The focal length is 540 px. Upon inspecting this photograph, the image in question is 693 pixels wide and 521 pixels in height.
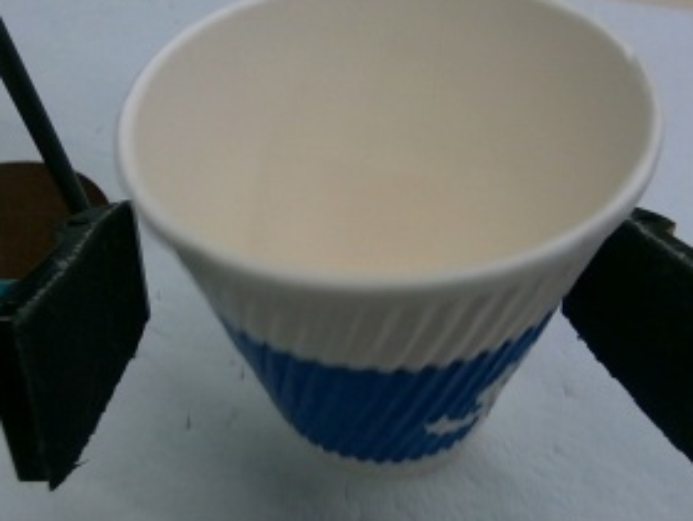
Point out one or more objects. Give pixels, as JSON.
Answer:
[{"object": "blue-and-white paper cup", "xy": [390, 260]}]

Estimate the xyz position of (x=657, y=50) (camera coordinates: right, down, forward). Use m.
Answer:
(0.143, -0.097, 0.255)

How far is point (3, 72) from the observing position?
128mm

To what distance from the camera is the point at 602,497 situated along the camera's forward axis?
13.0 centimetres

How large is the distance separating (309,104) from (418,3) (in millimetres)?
26

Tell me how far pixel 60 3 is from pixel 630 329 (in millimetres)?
362

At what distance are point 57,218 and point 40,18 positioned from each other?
0.201 meters

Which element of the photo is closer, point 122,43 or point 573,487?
point 573,487

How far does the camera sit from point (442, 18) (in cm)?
9.6

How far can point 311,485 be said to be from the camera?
132 millimetres

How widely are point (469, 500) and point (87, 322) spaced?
0.321 feet

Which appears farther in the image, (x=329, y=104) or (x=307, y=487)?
(x=307, y=487)

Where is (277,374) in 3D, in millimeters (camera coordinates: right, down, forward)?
(-12, 20, 93)

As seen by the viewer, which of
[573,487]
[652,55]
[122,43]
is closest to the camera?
[573,487]

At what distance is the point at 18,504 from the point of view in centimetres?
12.9

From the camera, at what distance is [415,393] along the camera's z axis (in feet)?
0.287

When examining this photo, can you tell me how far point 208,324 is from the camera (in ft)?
0.533

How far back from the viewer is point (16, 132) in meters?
0.232
